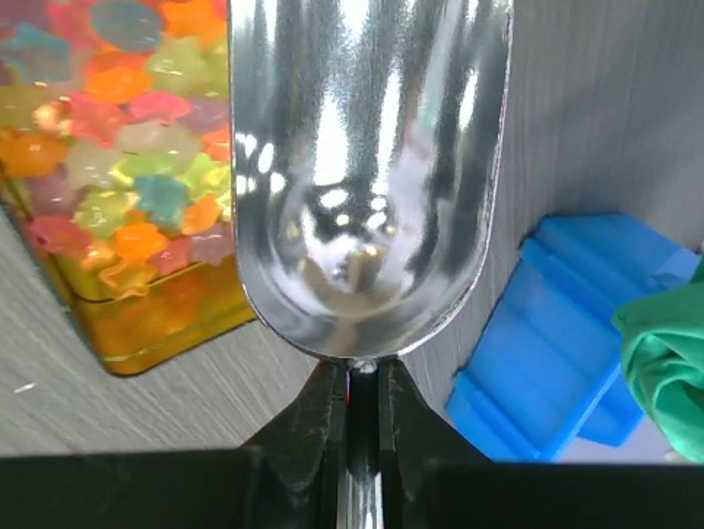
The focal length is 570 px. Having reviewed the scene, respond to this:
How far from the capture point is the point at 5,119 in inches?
7.33

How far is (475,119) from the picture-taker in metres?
0.129

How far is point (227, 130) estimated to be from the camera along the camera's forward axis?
0.760 feet

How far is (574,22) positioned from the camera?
324 mm

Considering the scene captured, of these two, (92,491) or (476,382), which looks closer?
(92,491)

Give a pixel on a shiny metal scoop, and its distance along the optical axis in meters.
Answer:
(368, 138), 0.127 meters

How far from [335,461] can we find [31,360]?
8.82 inches

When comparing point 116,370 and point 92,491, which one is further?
point 116,370

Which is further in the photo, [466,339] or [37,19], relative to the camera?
[466,339]

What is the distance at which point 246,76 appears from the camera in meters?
0.126

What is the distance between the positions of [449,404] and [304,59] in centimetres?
44.1

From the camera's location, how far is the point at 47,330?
0.836 ft

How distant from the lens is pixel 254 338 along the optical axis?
1.085 feet

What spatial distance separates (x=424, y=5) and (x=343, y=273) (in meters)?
0.059

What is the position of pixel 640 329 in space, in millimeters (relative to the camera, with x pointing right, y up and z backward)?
(132, -30, -253)

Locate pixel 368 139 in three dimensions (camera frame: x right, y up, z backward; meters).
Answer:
(0.004, 0.027, -0.128)

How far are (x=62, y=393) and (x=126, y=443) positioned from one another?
59mm

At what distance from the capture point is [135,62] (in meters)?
0.195
